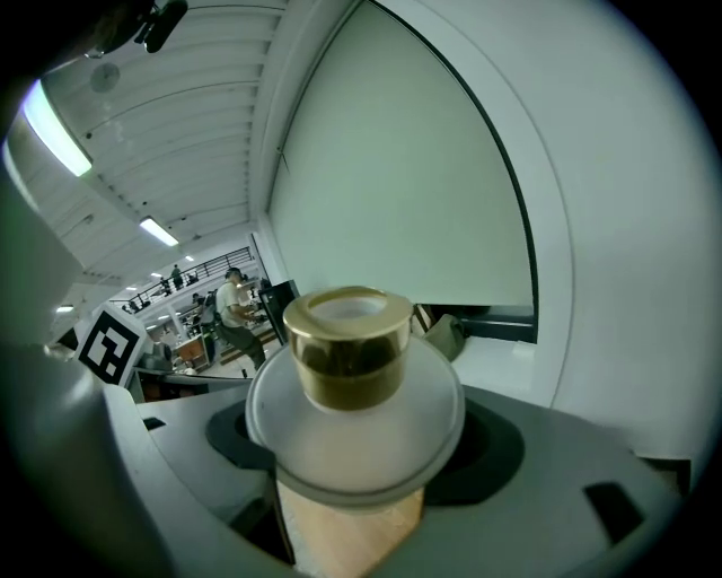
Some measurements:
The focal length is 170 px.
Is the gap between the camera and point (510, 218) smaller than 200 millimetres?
no
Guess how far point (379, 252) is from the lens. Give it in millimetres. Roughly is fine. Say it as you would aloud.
one thousand seventy-seven millimetres
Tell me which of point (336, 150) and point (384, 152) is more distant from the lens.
point (336, 150)
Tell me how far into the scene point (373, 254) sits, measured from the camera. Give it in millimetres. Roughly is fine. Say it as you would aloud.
one thousand one hundred twenty-seven millimetres
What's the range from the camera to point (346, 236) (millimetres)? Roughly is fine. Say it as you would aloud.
one thousand two hundred eighty-seven millimetres
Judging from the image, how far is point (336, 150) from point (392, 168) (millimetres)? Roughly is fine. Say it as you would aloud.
five hundred thirty-four millimetres
